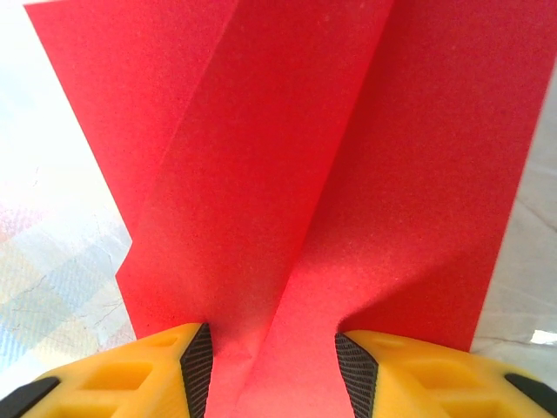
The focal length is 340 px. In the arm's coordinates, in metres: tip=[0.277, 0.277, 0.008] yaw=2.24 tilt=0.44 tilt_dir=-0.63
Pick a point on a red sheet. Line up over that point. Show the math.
Red sheet: pixel (395, 254)
Going straight down, the gripper lands at: (279, 339)
Gap right in the picture ≈ 0.023 m
Gap up in the picture ≈ 0.038 m
Picture right, in the arm's axes = (cos(yaw), sin(yaw)) = (cos(2.24), sin(2.24)) = (-0.620, 0.784)
Picture up, in the arm's axes = (-sin(yaw), cos(yaw)) = (-0.784, -0.620)
Move = gap right × picture right + gap up × picture up = 0.023 × (-0.620, 0.784) + 0.038 × (-0.784, -0.620) = (-0.044, -0.006) m
New position = tip + move = (0.277, 0.277) + (-0.044, -0.006) = (0.233, 0.271) m
Distance to move = √((-0.044)² + (-0.006)²) = 0.044 m
Lined up before the move (within 0.02 m)? 0.044 ≥ 0.02, so no
